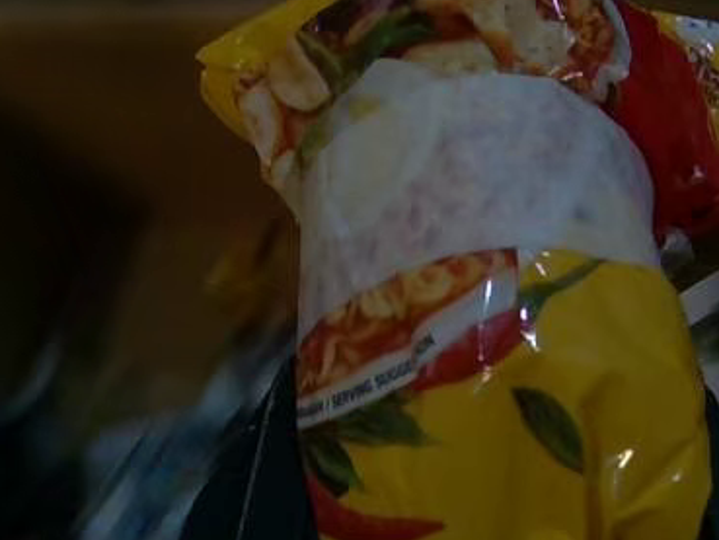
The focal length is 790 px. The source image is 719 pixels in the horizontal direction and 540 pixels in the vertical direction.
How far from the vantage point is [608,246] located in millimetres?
69

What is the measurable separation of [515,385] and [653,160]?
0.115 feet

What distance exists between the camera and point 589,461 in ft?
0.21

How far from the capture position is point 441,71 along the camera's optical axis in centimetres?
7.9

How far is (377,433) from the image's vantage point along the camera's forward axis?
0.217 ft

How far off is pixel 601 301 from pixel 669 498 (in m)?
0.02

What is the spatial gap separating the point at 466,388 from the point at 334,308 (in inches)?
0.62

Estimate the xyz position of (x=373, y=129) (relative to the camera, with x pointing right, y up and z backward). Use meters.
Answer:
(0.001, 0.015, -0.082)

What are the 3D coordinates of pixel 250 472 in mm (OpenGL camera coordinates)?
(-10, -18, -73)

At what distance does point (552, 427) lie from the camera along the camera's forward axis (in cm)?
6.4

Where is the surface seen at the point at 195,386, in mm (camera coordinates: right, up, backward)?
(-84, -60, -421)

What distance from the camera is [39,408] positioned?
0.44 meters

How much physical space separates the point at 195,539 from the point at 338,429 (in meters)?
0.02

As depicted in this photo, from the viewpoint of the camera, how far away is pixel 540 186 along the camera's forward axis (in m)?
0.07

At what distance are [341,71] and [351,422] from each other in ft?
0.13

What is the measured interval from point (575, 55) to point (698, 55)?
0.84 inches

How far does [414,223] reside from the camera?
0.250 ft

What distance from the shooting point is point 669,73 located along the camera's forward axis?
8.7cm
